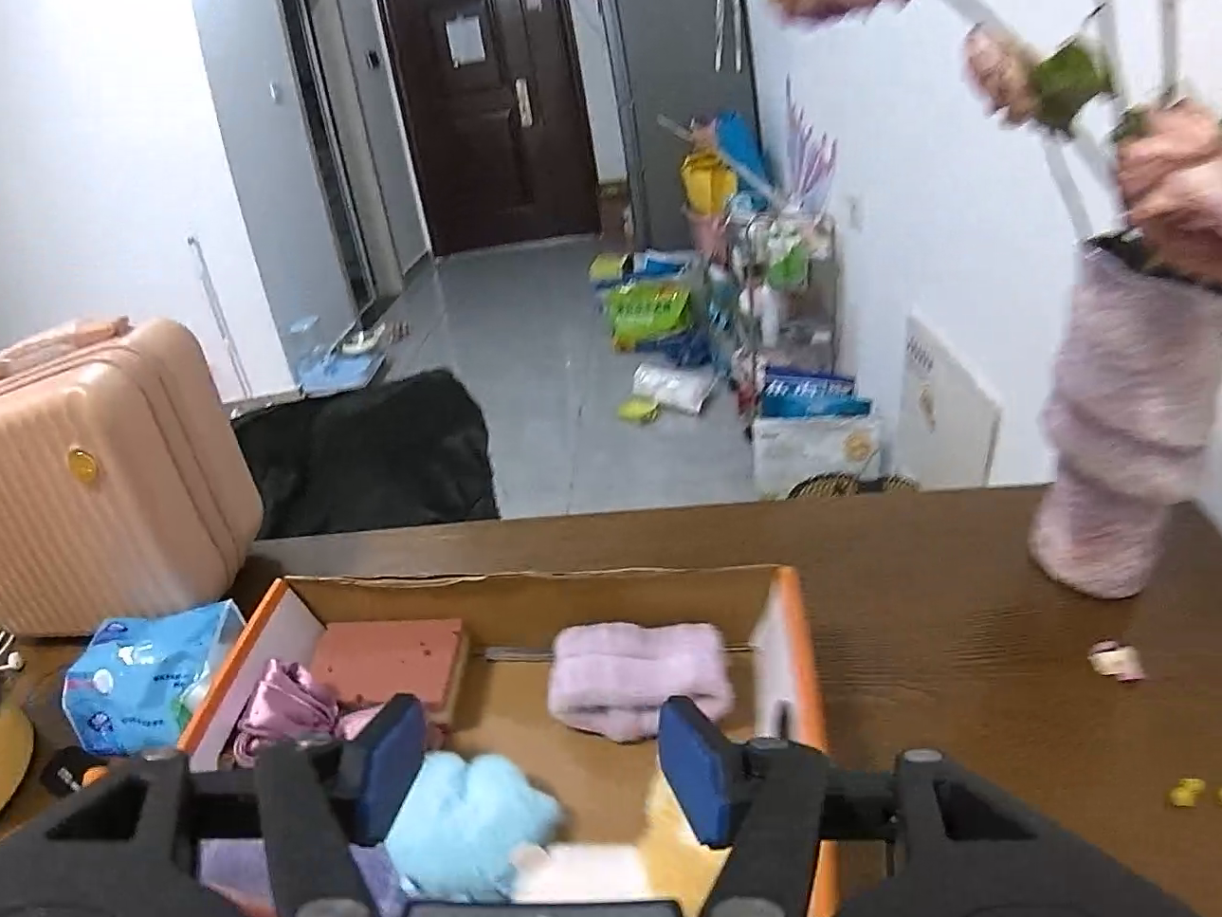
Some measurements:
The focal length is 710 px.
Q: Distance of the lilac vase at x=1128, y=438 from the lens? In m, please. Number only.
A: 0.322
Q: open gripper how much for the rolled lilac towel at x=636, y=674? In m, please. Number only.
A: 0.066
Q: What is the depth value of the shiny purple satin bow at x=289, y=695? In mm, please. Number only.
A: 379
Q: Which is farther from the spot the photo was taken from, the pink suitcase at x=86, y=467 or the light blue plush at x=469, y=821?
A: pink suitcase
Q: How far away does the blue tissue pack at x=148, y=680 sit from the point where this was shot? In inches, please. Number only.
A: 16.4
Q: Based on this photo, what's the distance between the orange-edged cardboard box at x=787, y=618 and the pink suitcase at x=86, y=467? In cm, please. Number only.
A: 46.5
